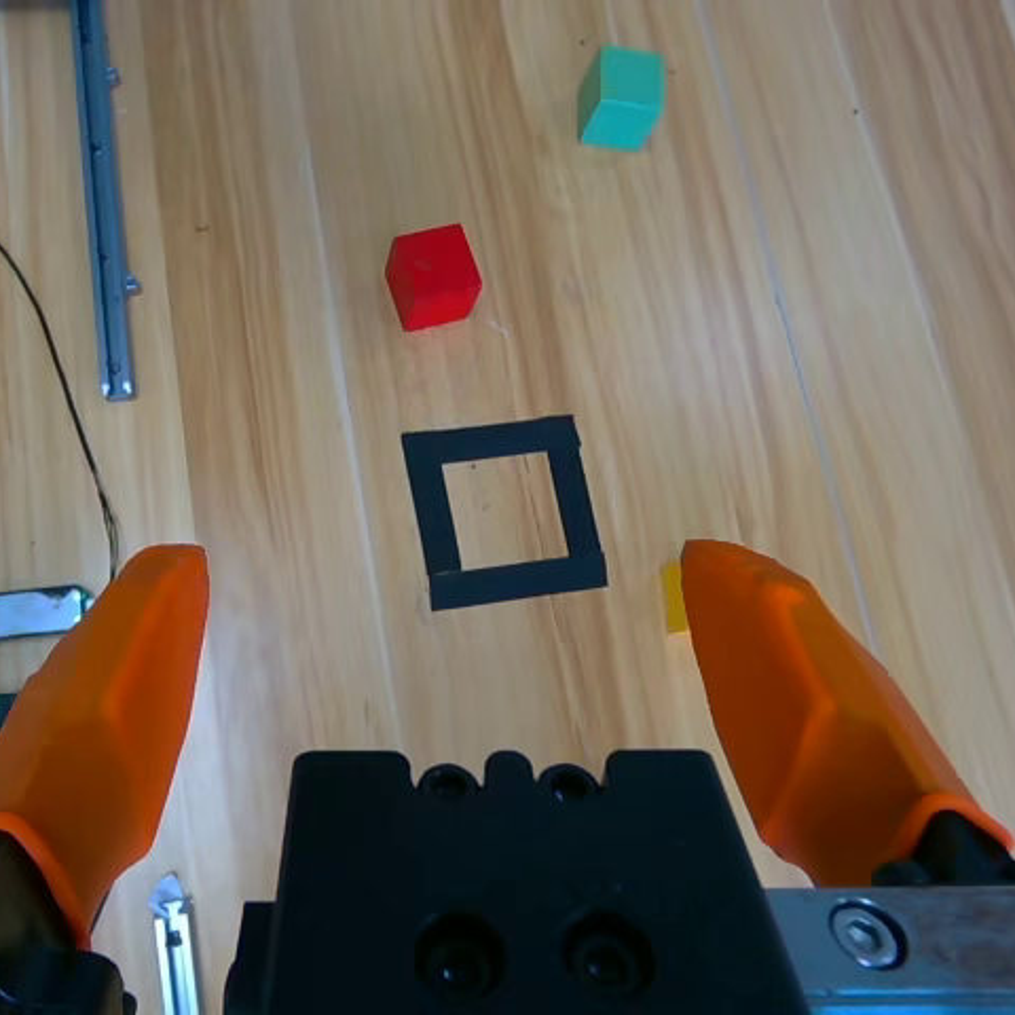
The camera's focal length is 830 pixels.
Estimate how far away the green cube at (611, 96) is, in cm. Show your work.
Actual size ≈ 5.1 cm
Edges: (580, 91), (659, 105)
Size in pixels = sqrt((659 - 580)^2 + (105 - 91)^2) = 80 px
Depth = focal length * actual size / size in pixels = 830 * 5.1 / 80 = 52.9 cm
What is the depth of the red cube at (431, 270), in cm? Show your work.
Actual size ≈ 5.1 cm
Edges: (422, 232), (445, 322)
Size in pixels = sqrt((445 - 422)^2 + (322 - 232)^2) = 93 px
Depth = focal length * actual size / size in pixels = 830 * 5.1 / 93 = 45.5 cm
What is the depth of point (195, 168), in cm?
48.5
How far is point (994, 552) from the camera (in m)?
0.508
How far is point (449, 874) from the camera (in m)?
0.071
